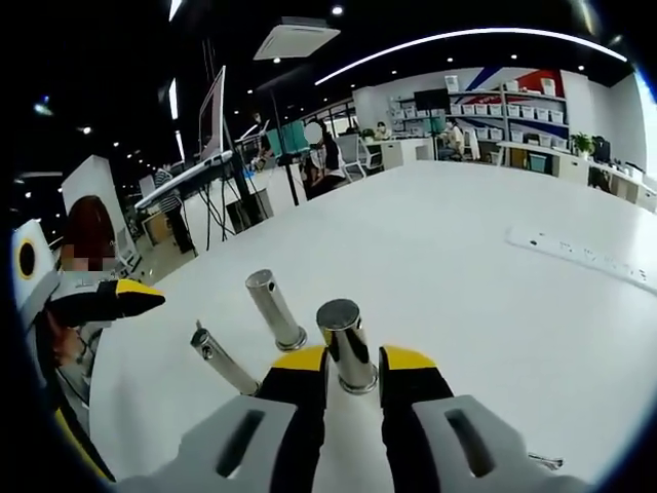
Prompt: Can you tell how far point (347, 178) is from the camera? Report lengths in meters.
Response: 2.266 meters

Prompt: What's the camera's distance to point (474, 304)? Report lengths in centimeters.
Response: 15.5 centimeters

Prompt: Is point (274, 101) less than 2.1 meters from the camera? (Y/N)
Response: Y

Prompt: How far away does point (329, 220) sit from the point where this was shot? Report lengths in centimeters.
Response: 38.6 centimeters

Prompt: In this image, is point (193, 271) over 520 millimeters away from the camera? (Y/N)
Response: N

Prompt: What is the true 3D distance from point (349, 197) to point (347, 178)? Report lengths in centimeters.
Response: 189.9 centimeters

